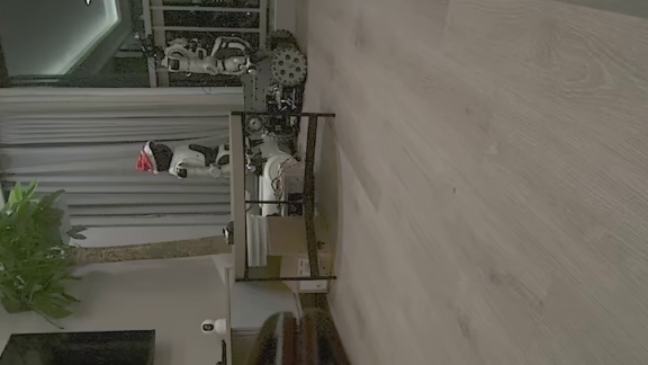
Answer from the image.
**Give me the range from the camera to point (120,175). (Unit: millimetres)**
3944 millimetres

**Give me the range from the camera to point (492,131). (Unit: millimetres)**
1080 millimetres

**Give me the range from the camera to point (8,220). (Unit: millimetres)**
3457 millimetres

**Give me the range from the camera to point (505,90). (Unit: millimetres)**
1027 millimetres

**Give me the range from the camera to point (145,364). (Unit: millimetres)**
2698 millimetres

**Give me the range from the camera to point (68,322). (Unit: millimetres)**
3028 millimetres

